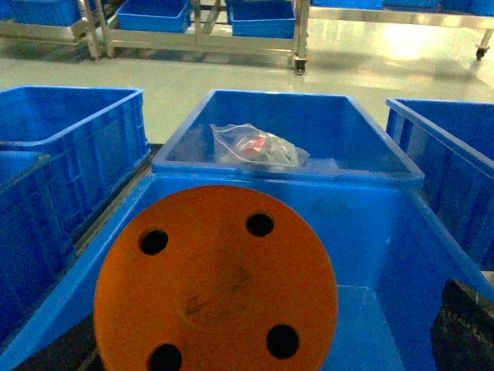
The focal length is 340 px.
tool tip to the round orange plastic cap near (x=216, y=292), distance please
Around 4 centimetres.

